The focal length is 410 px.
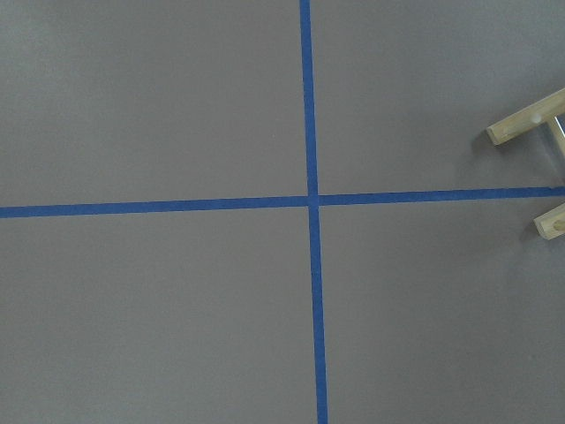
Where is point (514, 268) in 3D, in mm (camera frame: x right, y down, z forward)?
(223, 53, 396)

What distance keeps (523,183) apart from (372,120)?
0.159 metres

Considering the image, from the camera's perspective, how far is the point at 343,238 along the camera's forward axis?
1.278 feet

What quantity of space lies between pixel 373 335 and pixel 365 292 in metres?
0.041

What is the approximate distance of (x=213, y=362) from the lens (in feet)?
1.253

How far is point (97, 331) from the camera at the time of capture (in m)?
0.379

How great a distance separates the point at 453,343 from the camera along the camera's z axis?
391mm

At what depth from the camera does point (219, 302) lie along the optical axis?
1.258ft

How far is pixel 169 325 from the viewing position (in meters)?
0.381

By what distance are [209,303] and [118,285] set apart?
85 millimetres

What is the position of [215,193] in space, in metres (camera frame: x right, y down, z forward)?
(-0.063, -0.020, 0.385)

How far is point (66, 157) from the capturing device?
15.00 inches

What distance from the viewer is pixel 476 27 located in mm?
399

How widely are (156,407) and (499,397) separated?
12.77 inches

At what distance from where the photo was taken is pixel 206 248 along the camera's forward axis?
38.4 centimetres

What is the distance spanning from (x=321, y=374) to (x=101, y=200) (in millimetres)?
261

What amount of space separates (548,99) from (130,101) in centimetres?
38.6

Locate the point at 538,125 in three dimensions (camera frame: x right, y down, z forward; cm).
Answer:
(24.9, -8.6, 39.9)
